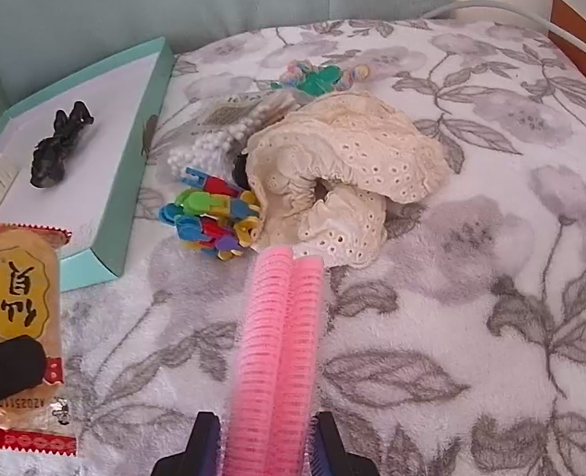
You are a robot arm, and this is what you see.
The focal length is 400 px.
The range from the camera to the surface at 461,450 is 0.129 m.
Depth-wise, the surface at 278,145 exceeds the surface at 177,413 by 0.031 m.
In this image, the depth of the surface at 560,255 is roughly 0.174 m.
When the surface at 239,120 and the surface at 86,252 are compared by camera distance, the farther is the surface at 239,120.
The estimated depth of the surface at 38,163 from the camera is 0.274 m.
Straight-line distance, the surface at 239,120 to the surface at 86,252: 0.115 m.
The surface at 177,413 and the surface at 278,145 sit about 0.134 m from each other.
